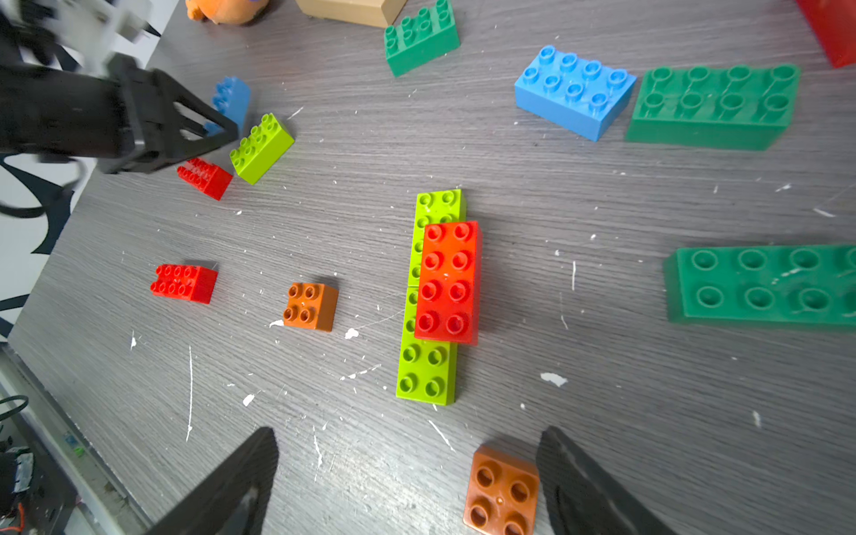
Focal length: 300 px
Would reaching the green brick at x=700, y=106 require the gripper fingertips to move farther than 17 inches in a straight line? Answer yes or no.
no
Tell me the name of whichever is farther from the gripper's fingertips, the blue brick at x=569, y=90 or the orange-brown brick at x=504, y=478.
blue brick
